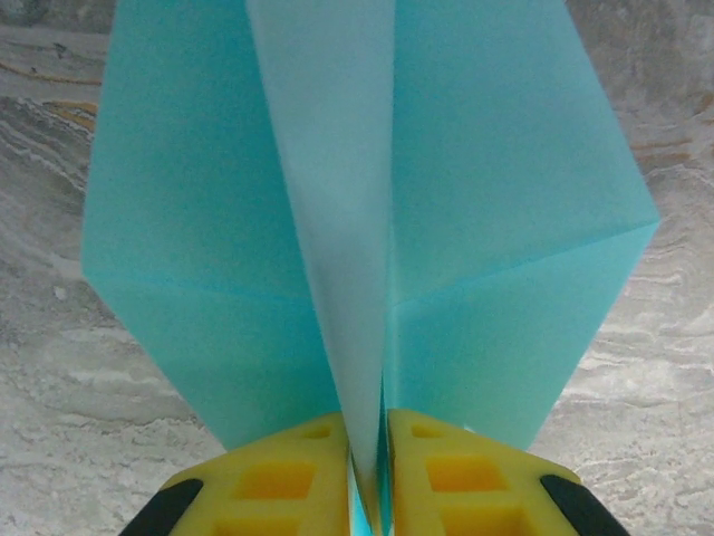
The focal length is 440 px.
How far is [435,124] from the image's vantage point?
0.308 ft

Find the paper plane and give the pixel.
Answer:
(368, 201)

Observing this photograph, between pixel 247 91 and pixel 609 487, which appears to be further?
pixel 609 487

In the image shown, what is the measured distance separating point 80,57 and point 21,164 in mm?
25

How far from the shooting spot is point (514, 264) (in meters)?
0.101

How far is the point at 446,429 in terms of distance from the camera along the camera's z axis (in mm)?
79

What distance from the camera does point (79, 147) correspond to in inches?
3.55

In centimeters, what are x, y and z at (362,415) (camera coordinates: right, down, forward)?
(0.0, 2.5, 7.5)

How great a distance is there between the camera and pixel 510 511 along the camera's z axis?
0.189 feet

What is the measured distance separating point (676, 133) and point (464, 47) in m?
0.055

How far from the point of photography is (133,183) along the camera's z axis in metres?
0.092

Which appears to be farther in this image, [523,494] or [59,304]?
[59,304]

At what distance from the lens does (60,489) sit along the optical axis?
105 millimetres

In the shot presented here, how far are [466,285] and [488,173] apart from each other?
0.084 feet

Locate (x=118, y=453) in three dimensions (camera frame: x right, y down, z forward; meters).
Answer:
(-0.059, 0.045, 0.104)

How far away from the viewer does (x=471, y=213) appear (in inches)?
3.87

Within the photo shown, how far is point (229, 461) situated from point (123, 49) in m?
0.082
